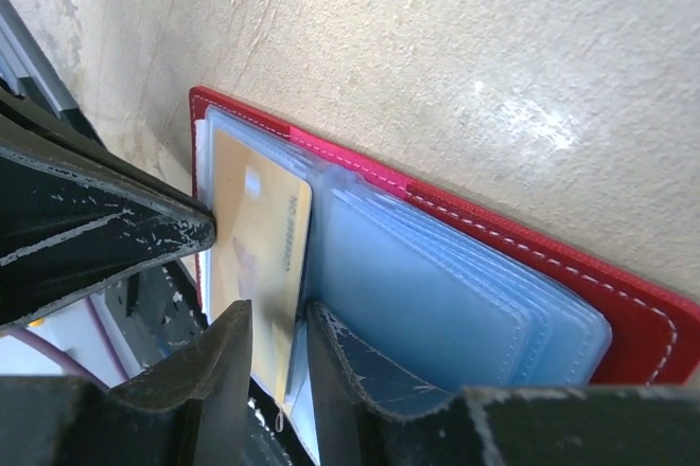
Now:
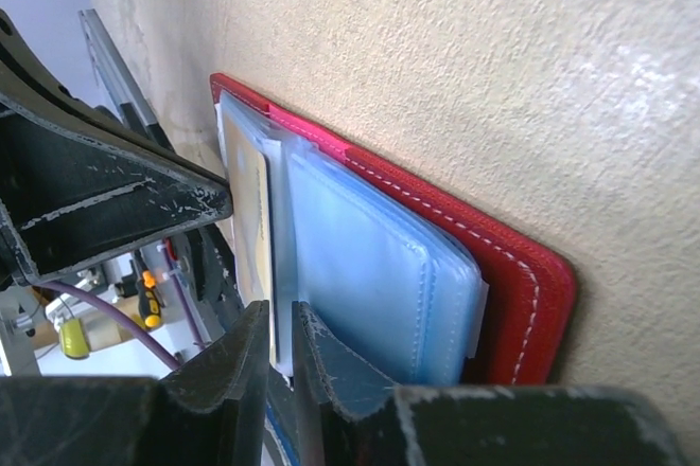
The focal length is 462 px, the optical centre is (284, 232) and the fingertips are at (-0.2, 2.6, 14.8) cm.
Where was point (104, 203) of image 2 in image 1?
[71, 240]
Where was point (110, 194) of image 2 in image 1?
[80, 230]
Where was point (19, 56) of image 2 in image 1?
out of view
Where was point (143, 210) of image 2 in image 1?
[115, 243]
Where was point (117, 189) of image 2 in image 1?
[88, 223]
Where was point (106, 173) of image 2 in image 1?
[74, 203]
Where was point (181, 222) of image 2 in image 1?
[158, 256]
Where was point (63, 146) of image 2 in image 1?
[20, 174]
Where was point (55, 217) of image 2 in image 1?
[11, 261]
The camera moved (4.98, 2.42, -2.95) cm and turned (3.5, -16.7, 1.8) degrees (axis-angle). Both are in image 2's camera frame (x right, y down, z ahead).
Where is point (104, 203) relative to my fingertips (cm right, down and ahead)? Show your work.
Same point in image 1: (71, 240)
Lens distortion: small
With the camera's turn undone = (71, 240) rotated by (-3.5, 16.7, -1.8) degrees = (219, 271)
Shift in x = 219 − 104 = 115 px
Pixels from centre = 219 − 284 = -65 px
Depth = (focal length × move right − pixels from centre × move ahead) / shift = (462 × 4.98 − (-65) × (-2.95)) / 115 = (2300.76 − 191.75) / 115 = 2109.01 / 115 = 18.3 cm
Right of the camera = (x − centre x) × depth / focal length = (104 − 284) × 18.3 / 462 = -7.1 cm
Down from the camera = (y − centre y) × depth / focal length = (203 − 232) × 18.3 / 462 = -1.1 cm
From the fingertips = (right, down, depth) − fingertips = (-7.1, -1.1, 18.3) − (-0.2, 2.6, 14.8) = (-6.9, -3.7, 3.5) cm
Is that point where the fingertips would close? no
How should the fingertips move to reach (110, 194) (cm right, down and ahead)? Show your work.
Same point in image 1: (80, 230)
Lens distortion: small
With the camera's turn undone = (80, 230) rotated by (-3.5, 16.7, -1.8) degrees = (227, 261)
Shift in x = 227 − 110 = 117 px
Pixels from centre = 227 − 284 = -57 px
Depth = (focal length × move right − pixels from centre × move ahead) / shift = (462 × 4.98 − (-57) × (-2.95)) / 117 = (2300.76 − 168.15) / 117 = 2132.61 / 117 = 18.2 cm
Right of the camera = (x − centre x) × depth / focal length = (110 − 284) × 18.2 / 462 = -6.9 cm
Down from the camera = (y − centre y) × depth / focal length = (194 − 232) × 18.2 / 462 = -1.5 cm
From the fingertips = (right, down, depth) − fingertips = (-6.9, -1.5, 18.2) − (-0.2, 2.6, 14.8) = (-6.7, -4.1, 3.4) cm
Is that point where the fingertips would close? no
